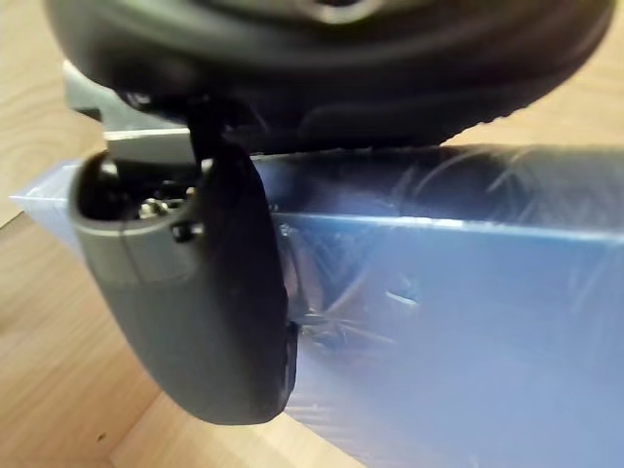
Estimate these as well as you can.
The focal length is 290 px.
The distance from the camera to the spot at 350,233 is 7cm.
Going straight from the spot at 608,436 to the spot at 567,229 covers 8cm.
In camera coordinates, the spot at 567,229 has a depth of 5cm.
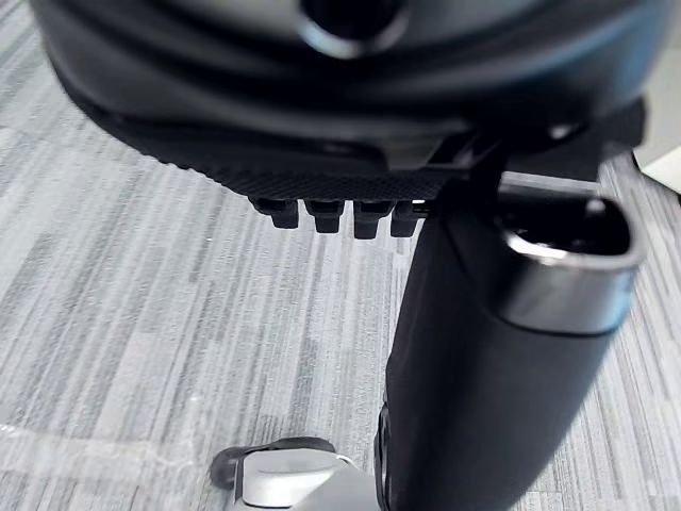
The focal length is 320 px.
The distance from the camera to the spot at 10,309 is 47cm.
Going straight from the spot at 209,433 to the spot at 136,465 covers 10cm.
In camera coordinates, the spot at 209,433 has a depth of 49cm.
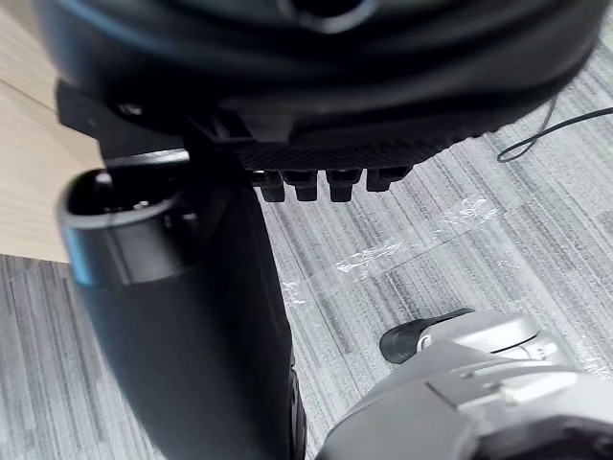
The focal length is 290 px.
The distance from the camera to the spot at 556,329 is 52cm.
Going straight from the spot at 245,357 to the spot at 389,441 covers 7cm.
In camera coordinates, the spot at 389,441 has a depth of 10cm.
